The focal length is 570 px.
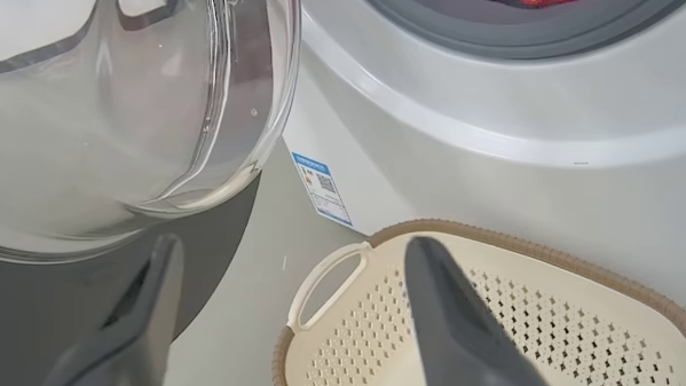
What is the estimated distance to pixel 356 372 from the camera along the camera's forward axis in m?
0.575

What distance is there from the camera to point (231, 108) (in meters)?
0.311

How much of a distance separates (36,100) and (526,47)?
0.320 metres

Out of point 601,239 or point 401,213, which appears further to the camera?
point 401,213

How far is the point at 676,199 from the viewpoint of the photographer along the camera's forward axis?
0.383m

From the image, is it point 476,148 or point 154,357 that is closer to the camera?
point 154,357

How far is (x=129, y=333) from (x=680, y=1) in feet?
1.151

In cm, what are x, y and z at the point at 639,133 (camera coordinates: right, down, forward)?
(19.1, -3.8, 38.7)

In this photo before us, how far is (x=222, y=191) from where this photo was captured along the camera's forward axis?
0.314m

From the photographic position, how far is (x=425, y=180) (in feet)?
1.826

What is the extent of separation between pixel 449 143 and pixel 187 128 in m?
0.274

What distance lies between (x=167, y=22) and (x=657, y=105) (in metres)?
0.298

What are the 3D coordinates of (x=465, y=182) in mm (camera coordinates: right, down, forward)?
(108, -8, 517)

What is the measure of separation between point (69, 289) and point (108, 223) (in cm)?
4.9

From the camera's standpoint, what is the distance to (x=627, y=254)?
44.4 cm

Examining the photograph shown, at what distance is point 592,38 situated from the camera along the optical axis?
36.7 cm

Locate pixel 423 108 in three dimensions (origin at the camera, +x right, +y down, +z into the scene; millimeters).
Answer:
(69, -74, 511)

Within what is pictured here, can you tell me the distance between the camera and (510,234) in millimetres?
526

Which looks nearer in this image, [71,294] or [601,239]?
[71,294]

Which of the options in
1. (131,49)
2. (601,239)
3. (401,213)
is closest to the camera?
(131,49)

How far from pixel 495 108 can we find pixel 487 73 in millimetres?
29

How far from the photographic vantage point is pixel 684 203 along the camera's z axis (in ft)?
1.250

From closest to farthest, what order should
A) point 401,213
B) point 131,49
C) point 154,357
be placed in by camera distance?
point 154,357
point 131,49
point 401,213
